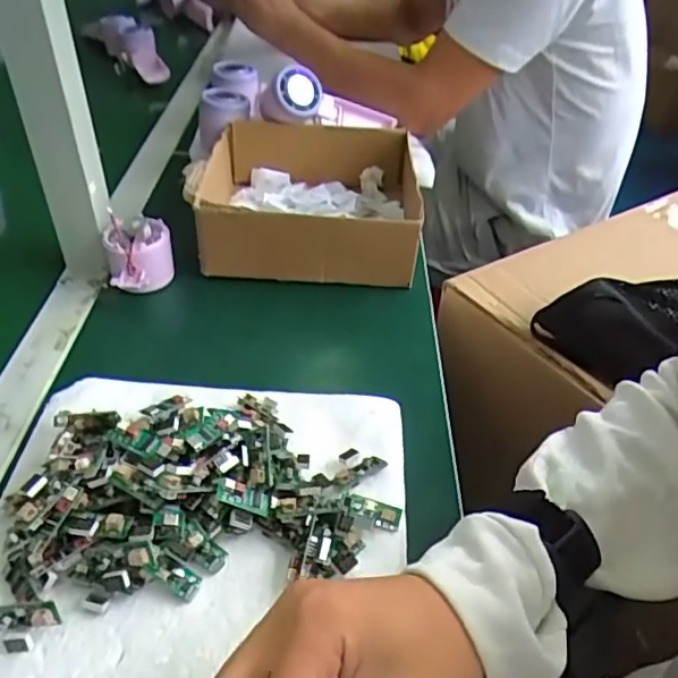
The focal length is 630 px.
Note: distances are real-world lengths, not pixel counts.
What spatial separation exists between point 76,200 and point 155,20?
81.8cm

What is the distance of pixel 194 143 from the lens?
2.375 feet

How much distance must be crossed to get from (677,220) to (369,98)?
0.430 meters

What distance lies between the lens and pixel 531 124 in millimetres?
859

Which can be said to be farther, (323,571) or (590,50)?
(590,50)

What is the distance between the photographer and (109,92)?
96.5cm

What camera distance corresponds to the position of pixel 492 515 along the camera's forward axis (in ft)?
1.010

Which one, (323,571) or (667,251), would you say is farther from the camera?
(667,251)

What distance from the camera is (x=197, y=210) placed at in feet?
1.767

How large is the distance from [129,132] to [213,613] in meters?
0.858

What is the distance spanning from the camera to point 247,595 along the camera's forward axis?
0.348 metres

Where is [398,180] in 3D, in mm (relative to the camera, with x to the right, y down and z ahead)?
(67, -177, 707)

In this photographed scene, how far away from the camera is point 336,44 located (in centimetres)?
84.0

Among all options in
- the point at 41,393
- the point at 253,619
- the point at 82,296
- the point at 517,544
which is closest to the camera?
the point at 517,544

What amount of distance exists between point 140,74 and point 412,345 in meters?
0.639

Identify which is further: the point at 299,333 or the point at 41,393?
the point at 299,333

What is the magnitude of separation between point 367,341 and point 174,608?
0.293m

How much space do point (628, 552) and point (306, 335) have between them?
32.7cm

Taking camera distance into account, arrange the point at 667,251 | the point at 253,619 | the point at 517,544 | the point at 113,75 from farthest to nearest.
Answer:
the point at 113,75 → the point at 667,251 → the point at 253,619 → the point at 517,544

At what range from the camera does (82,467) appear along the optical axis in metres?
0.356

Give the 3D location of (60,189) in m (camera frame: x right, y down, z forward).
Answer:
(-0.235, -0.126, 0.533)

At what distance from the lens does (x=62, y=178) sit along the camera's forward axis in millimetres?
525

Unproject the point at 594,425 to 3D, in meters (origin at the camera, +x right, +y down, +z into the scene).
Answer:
(0.145, 0.049, 0.358)
